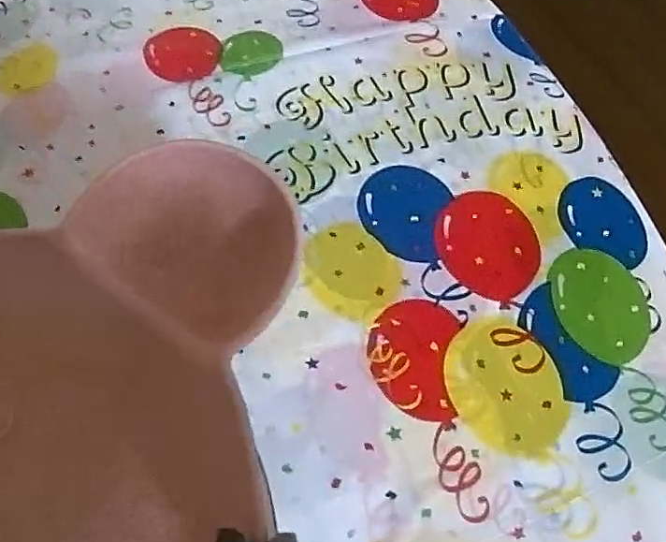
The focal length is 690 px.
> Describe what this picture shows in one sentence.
A smooth pinkish-brown object with a rounded, ear-like bump lies over a white sheet printed with colorful balloons, confetti and the words "Happy Birthday".
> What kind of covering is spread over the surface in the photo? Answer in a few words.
A festive, party-themed tablecloth
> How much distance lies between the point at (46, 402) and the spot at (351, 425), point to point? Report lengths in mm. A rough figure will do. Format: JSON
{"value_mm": 113}
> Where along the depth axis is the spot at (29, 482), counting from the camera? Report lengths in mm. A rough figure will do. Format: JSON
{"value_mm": 170}
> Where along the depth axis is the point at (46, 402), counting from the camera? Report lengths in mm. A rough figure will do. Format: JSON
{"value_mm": 176}
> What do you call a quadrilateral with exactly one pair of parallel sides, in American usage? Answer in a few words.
A trapezoid
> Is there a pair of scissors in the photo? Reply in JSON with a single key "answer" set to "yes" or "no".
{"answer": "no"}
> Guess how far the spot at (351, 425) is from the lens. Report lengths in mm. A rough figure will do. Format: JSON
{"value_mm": 247}
